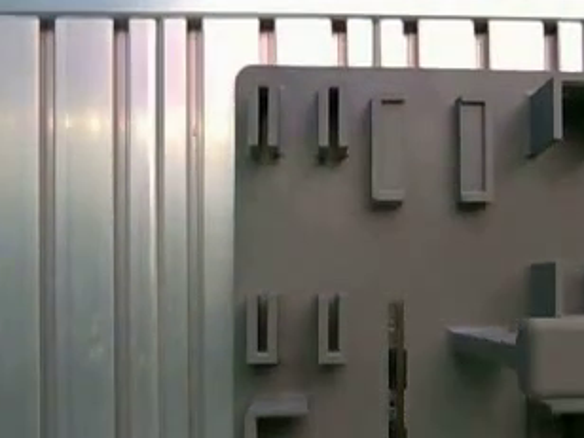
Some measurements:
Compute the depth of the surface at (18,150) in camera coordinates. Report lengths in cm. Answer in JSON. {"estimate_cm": 41.9}
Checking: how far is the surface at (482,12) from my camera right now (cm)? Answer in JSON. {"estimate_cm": 42.4}
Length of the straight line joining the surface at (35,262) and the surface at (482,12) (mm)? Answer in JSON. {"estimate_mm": 280}
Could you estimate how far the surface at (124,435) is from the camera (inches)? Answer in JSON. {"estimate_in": 15.8}
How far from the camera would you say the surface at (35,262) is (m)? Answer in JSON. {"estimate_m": 0.412}
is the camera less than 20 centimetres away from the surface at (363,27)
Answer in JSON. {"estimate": false}
